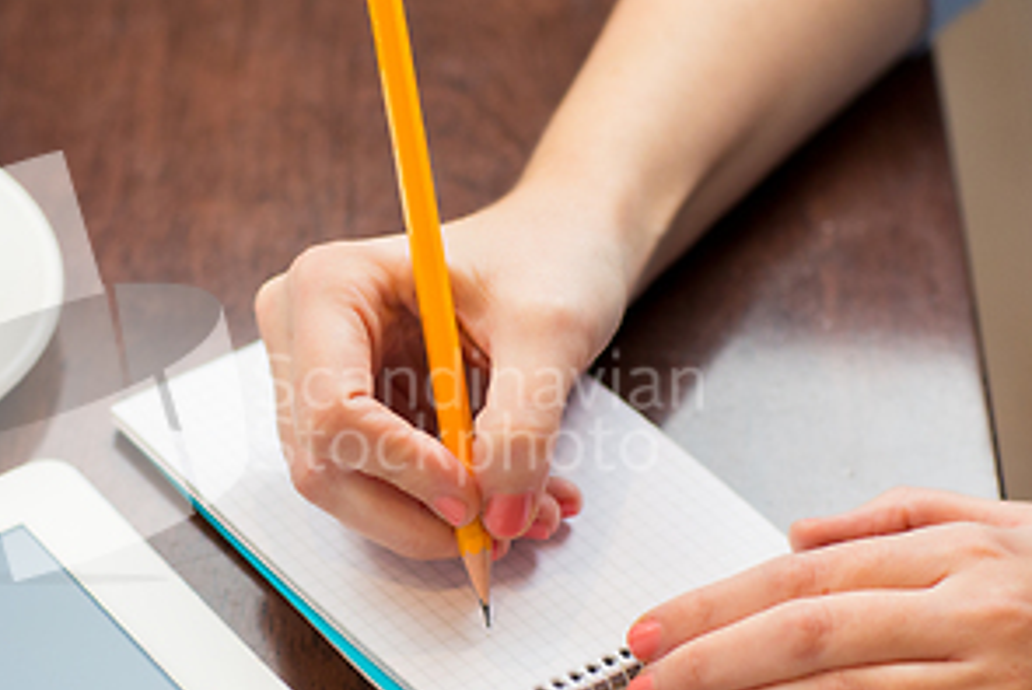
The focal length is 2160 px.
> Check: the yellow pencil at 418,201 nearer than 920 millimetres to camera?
yes
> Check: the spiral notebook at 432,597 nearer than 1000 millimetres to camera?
yes
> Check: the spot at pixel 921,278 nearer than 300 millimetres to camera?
no
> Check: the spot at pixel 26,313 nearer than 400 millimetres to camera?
no
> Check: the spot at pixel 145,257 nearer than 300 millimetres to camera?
no
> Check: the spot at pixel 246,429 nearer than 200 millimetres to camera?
no
